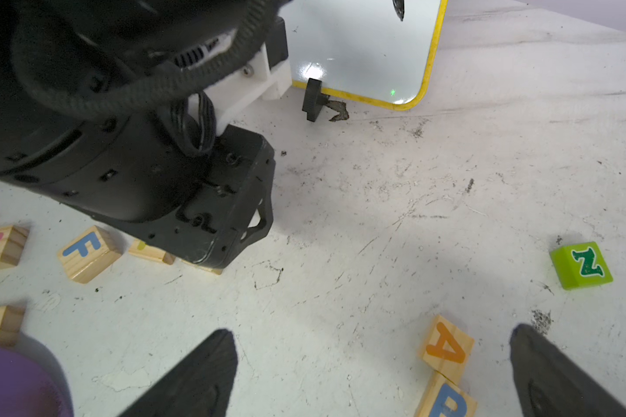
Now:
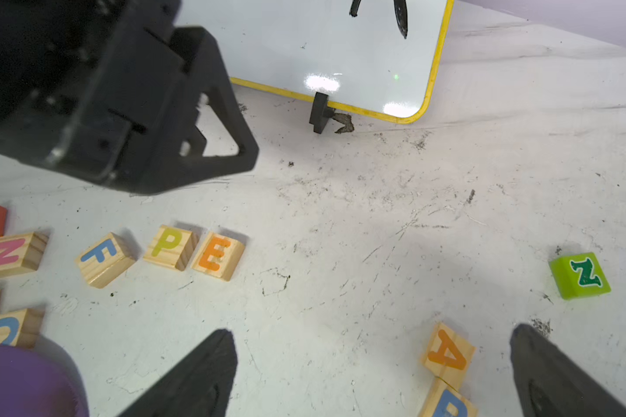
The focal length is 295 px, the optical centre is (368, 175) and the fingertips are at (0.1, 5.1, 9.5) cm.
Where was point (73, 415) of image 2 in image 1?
[56, 415]
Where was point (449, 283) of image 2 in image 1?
[448, 275]
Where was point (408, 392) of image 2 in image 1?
[405, 386]
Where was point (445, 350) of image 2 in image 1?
[444, 343]
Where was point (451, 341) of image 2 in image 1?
[450, 334]
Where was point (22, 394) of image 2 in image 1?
[1, 394]
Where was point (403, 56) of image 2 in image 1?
[400, 40]
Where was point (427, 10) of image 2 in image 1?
out of view
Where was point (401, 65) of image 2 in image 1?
[398, 49]
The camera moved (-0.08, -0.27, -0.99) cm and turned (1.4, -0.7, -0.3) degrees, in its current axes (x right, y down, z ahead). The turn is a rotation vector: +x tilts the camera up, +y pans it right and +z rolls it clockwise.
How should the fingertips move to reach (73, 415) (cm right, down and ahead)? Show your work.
In image 1: (56, 415)
Lens distortion: small
Corrected for the turn = (56, 415) rotated by (-1.4, 0.7, 0.3) degrees = (56, 422)
Shift in x = 56 - 73 = -17 px
Pixels from centre = 56 - 368 = -312 px
Depth = (focal length * move right - pixels from centre * move ahead) / shift = (295 * (-0.08) - (-312) * (-0.99)) / (-17) = (-23.6 - 308.88) / (-17) = -332.48 / (-17) = 19.6 cm
Right of the camera: about -19.7 cm
Down from the camera: about 15.0 cm
From the fingertips = (right, down, depth) - fingertips = (-19.7, 15.0, 19.6) - (0.1, 5.1, 9.5) = (-19.8, 9.9, 10.1) cm
Would closing now pinch that exact spot? no
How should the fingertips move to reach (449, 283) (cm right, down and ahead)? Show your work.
In image 1: (448, 275)
Lens distortion: small
Corrected for the turn = (448, 275) rotated by (-1.4, 0.7, 0.3) degrees = (452, 284)
Shift in x = 452 - 449 = 3 px, too small to triangulate
Estimated depth: about 24.8 cm
Right of the camera: about 6.8 cm
Down from the camera: about 8.5 cm
From the fingertips = (right, down, depth) - fingertips = (6.8, 8.5, 24.8) - (0.1, 5.1, 9.5) = (6.7, 3.4, 15.3) cm
Would closing now pinch that exact spot? no
